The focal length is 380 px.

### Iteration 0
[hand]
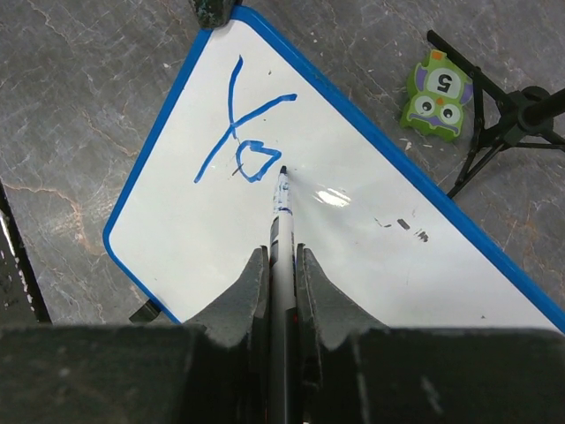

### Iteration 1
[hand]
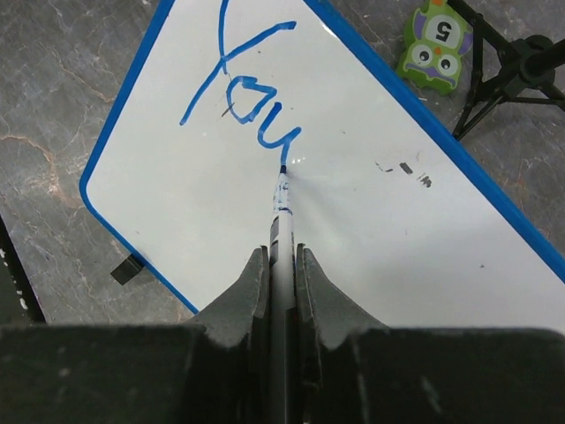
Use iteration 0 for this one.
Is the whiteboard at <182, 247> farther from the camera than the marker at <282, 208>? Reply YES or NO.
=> YES
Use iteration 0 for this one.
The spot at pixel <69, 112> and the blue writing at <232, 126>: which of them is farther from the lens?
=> The more distant is the spot at pixel <69, 112>.
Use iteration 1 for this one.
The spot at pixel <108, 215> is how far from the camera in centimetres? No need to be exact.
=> About 27 cm from the camera.
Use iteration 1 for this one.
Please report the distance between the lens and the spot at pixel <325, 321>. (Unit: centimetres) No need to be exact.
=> Roughly 8 cm.
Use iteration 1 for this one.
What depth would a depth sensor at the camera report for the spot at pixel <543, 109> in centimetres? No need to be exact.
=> Looks like 33 cm.
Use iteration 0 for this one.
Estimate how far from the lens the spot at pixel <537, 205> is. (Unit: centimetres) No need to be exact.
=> About 33 cm.
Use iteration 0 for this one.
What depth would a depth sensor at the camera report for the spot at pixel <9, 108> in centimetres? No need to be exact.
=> The spot at pixel <9, 108> sits about 32 cm away.
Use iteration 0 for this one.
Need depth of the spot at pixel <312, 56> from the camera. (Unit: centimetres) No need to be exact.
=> Roughly 34 cm from the viewpoint.
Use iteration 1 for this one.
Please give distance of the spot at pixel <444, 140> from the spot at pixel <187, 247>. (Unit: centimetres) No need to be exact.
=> 17 cm or so.
